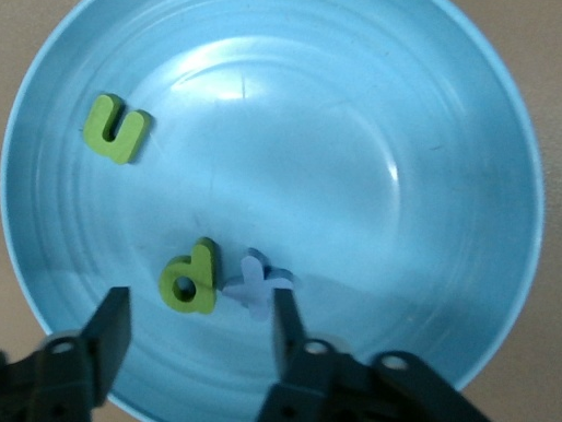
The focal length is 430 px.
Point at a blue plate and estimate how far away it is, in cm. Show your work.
Pixel: (365, 115)
Edge pixels: (2, 214), (534, 133)
Span in pixels = √((534 − 2)² + (214 − 133)²) = 538 px
Physical span ≈ 19.5 cm
Distance from the camera = focal length × physical span / span in pixels = 430 × 19.5 / 538 = 15.6 cm
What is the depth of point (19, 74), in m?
0.19
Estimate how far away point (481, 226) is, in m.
0.15
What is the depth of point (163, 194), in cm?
18.2
